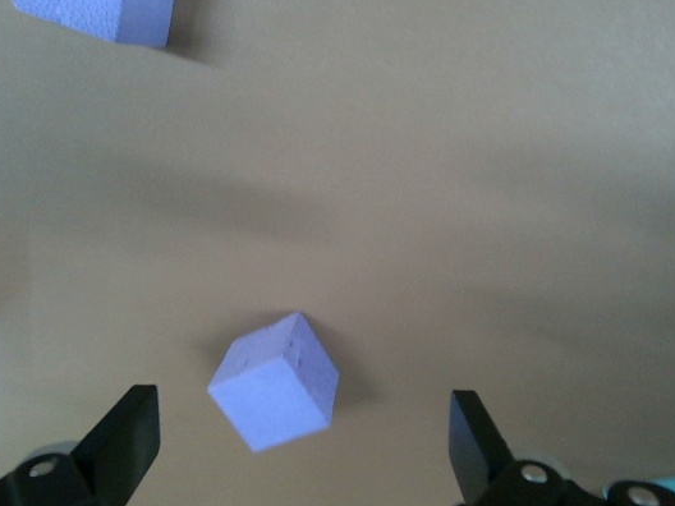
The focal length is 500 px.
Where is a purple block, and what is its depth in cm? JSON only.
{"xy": [275, 381], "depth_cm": 31.6}
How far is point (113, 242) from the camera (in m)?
0.364
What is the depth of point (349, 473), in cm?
40.7
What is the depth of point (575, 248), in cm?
32.5
